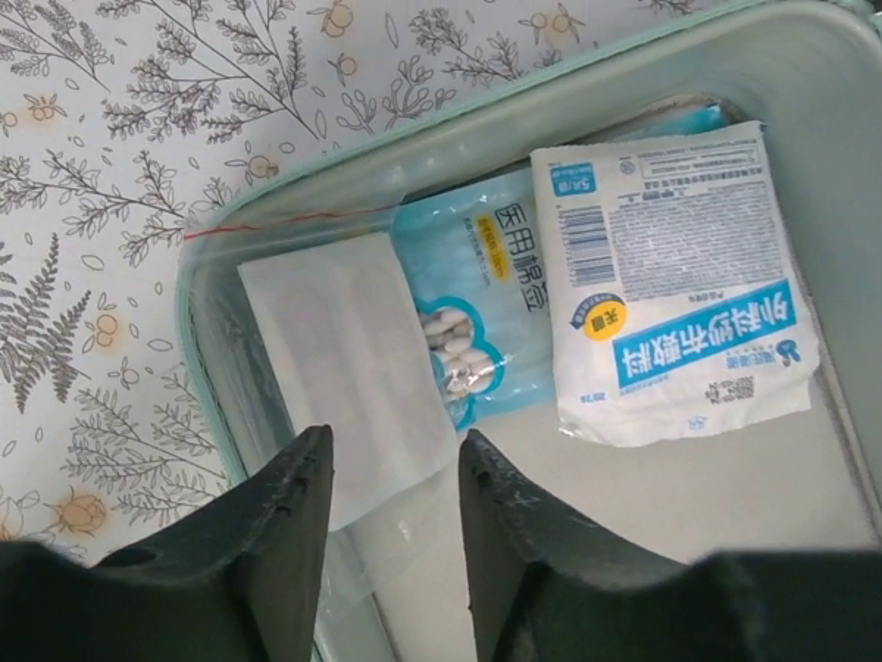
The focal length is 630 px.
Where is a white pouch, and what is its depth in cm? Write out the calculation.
Position in the image: (685, 342)
Opposite edges: (657, 139), (696, 436)
Apparent size = sqrt((696 - 657)^2 + (436 - 139)^2) = 300 px
True size: about 10.7 cm
Depth = focal length * true size / apparent size = 630 * 10.7 / 300 = 22.5 cm
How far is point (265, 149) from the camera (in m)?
0.262
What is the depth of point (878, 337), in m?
0.211
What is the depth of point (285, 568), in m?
0.091
